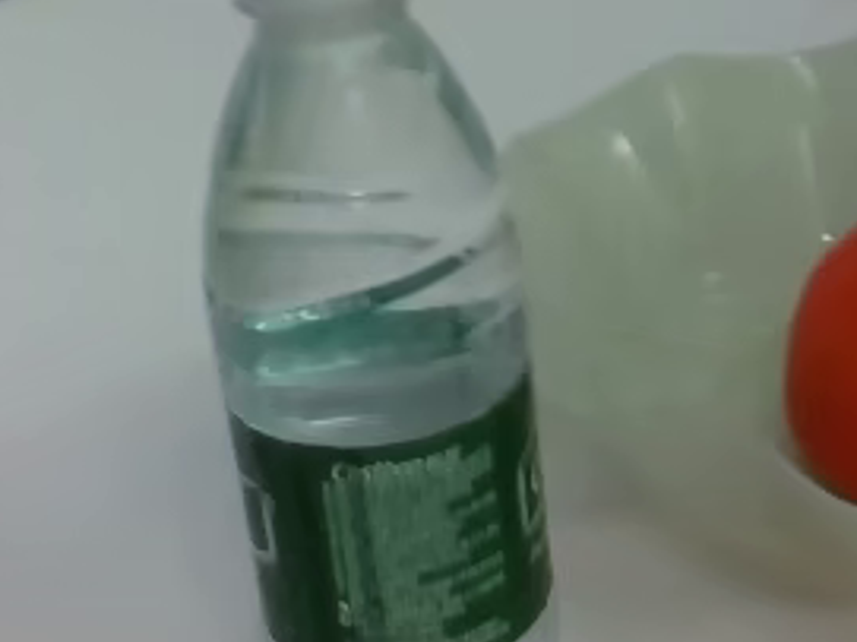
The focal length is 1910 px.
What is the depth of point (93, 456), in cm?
49.3
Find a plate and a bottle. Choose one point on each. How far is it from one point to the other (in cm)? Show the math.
Plate: pixel (687, 229), depth ≈ 52.3 cm
Bottle: pixel (371, 371), depth ≈ 33.4 cm
Offset in the image plane ≈ 8.5 cm
Depth offset = 52.3 − 33.4 = 18.9 cm
Distance = √(offset in the image plane² + depth offset²) = √(8.5² + 18.9²) = 20.7 cm
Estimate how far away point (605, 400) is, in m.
0.465
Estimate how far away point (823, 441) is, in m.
0.425
